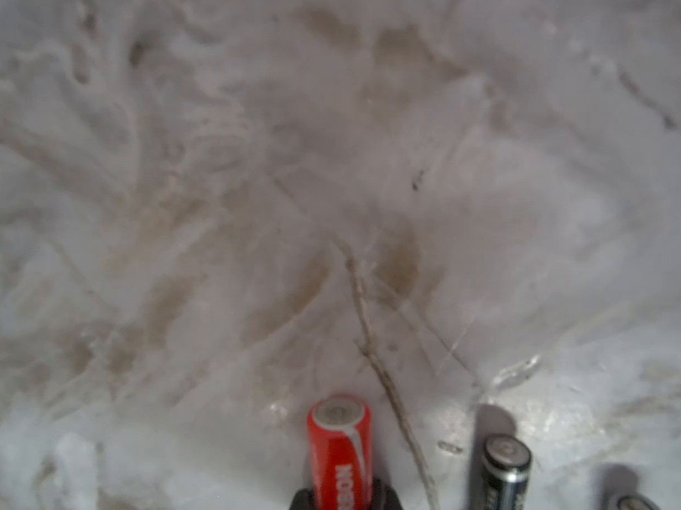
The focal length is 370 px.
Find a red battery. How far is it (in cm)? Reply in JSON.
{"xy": [339, 418], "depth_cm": 8.0}
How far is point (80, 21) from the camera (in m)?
0.065
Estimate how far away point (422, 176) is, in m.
0.068
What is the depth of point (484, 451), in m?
0.083
